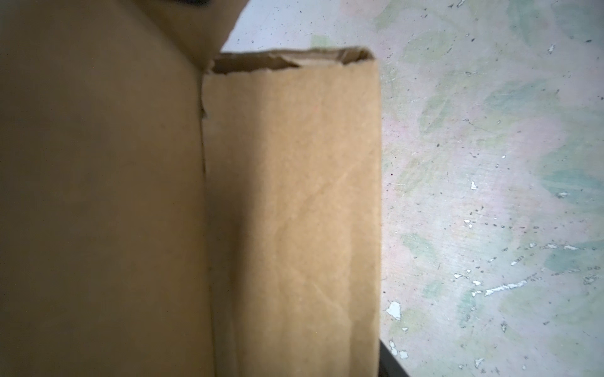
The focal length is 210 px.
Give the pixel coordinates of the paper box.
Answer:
[294,195]

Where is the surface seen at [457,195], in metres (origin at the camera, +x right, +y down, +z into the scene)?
(0.147, -0.005, 0.191)

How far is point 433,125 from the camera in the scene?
7.64 inches

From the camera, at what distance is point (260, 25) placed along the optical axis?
8.99 inches

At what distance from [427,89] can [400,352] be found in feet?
0.773

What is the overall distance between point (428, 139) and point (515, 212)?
9.1cm

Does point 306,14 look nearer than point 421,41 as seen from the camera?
No

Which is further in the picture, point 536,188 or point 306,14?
point 306,14

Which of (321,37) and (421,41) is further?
(321,37)

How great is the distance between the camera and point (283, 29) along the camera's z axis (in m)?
0.223

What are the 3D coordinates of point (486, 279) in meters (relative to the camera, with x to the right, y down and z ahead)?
(0.171, 0.065, 0.189)

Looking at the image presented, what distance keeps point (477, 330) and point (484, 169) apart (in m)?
0.137

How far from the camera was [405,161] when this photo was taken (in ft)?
0.657

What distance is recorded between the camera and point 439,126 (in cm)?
19.3

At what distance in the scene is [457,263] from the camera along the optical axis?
193mm

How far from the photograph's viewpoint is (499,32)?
0.590ft

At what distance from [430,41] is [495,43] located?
5.0 centimetres

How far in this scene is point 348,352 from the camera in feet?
0.200
